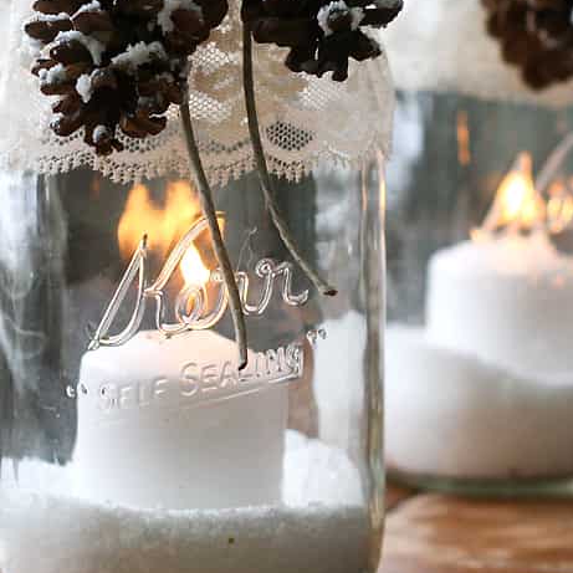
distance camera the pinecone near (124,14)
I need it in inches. roughly 21.8 inches
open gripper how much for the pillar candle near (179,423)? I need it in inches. roughly 1.9 inches
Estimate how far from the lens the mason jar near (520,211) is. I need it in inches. roughly 29.1 inches
